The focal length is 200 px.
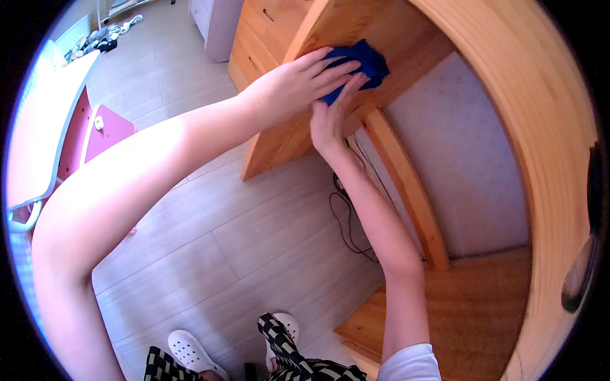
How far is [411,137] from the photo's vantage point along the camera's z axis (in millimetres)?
508

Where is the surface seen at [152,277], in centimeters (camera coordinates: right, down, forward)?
(-43.5, 24.4, 39.1)

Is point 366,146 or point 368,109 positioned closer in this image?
point 368,109

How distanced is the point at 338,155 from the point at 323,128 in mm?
49

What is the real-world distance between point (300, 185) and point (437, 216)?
1.537ft

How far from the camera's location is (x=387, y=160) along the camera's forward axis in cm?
58.2

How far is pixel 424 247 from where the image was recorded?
0.560 meters

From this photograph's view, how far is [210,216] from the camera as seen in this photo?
0.522 m

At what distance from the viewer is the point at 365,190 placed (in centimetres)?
28.8

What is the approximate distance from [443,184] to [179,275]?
82.0cm

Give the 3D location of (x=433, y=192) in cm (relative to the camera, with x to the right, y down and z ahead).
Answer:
(39.4, 0.4, 51.2)

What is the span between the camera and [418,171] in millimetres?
525

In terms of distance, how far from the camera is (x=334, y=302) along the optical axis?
0.594 meters

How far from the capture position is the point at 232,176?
0.583m

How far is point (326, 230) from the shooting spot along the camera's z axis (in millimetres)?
660

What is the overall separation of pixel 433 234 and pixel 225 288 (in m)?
0.663

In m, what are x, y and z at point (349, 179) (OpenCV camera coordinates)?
(0.068, -0.018, 0.299)

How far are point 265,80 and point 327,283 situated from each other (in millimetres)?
611

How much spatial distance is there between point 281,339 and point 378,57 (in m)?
0.506
